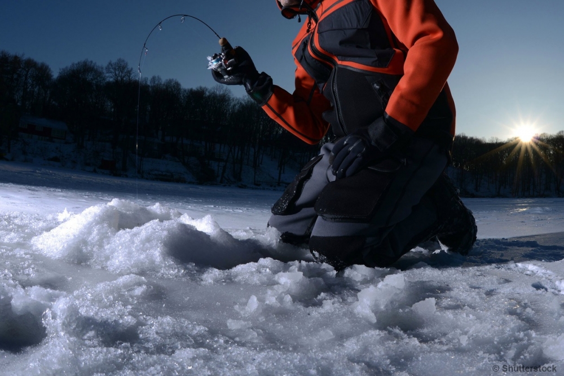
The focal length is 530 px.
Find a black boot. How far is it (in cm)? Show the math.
Location: (453, 217)
Edges: (441, 174), (465, 255)
Apparent size = √((465 − 441)² + (255 − 174)²) = 84 px
Real size ≈ 27.4 cm
Distance = focal length × real size / apparent size = 530 × 27.4 / 84 = 172.9 cm
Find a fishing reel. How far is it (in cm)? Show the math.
Location: (223, 59)
Edges: (219, 73), (227, 39)
Apparent size = √((227 − 219)² + (73 − 39)²) = 35 px
Real size ≈ 12.6 cm
Distance = focal length × real size / apparent size = 530 × 12.6 / 35 = 190.8 cm
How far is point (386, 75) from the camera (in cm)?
160.0
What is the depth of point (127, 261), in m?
1.364
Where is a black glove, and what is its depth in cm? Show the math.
Location: (369, 146)
Edges: (331, 163), (409, 128)
Apparent size = √((409 − 331)² + (163 − 128)²) = 85 px
Real size ≈ 24.8 cm
Distance = focal length × real size / apparent size = 530 × 24.8 / 85 = 154.6 cm
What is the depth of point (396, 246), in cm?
158.6
